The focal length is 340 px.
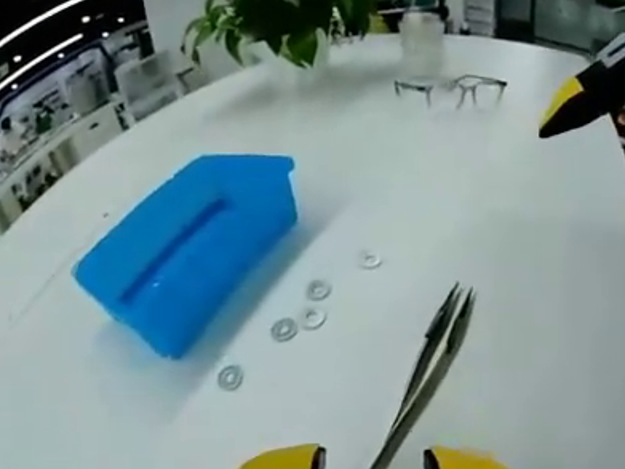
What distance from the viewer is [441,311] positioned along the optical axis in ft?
0.586

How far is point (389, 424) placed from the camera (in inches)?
5.53

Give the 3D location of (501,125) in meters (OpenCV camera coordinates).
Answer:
(0.236, -0.151, 0.376)

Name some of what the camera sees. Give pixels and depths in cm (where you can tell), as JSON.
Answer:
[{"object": "blue container", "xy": [186, 253]}, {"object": "potted plant", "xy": [288, 2], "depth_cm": 49.5}]

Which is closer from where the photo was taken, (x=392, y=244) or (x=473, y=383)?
(x=473, y=383)

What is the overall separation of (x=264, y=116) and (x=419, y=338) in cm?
48.4

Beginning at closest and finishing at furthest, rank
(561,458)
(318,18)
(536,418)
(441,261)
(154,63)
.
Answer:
(561,458) < (536,418) < (441,261) < (318,18) < (154,63)

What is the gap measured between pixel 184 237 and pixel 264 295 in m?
0.123

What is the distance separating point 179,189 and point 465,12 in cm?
649.0

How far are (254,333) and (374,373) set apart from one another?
3.15 inches

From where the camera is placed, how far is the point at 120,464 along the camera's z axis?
0.484 feet

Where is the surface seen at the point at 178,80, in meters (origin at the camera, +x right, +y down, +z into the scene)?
(-1.172, -1.301, 2.494)

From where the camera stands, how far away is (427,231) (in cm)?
24.2

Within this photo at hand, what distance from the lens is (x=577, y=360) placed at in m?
0.133

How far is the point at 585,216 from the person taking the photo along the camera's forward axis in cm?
21.7

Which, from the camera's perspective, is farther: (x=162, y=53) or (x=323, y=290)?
(x=162, y=53)

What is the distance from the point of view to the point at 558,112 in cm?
16.1

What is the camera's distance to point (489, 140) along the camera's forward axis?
1.129 feet
